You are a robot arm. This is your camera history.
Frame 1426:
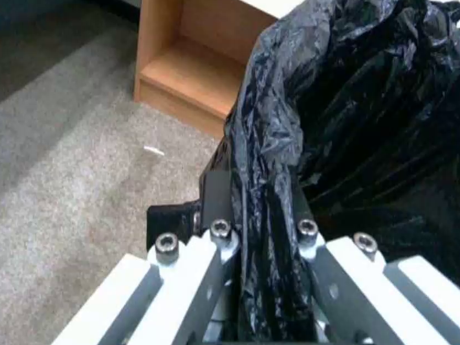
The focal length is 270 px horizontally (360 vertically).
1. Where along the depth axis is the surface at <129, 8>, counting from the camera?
99.4 centimetres
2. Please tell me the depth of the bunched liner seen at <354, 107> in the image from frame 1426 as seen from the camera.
17.8 centimetres
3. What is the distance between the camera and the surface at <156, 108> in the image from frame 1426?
72.7 centimetres
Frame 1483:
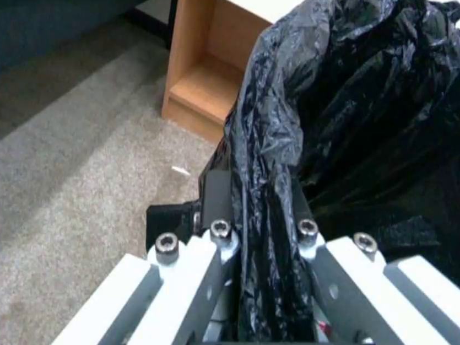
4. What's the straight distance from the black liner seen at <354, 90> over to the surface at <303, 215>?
10.2 centimetres
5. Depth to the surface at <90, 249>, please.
44.4 centimetres
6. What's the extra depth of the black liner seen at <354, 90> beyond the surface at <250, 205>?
6.7 centimetres
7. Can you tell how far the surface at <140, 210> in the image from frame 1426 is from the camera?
52.0 centimetres
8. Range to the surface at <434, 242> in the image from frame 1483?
20.6 centimetres
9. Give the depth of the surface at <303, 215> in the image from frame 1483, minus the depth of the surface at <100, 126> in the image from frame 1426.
-51.9 centimetres
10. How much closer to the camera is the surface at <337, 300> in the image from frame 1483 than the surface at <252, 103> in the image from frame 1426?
4.0 centimetres
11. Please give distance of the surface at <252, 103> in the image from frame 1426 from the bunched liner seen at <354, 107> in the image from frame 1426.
9.1 centimetres
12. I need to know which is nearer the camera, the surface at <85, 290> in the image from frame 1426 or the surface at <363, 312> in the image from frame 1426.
the surface at <363, 312> in the image from frame 1426
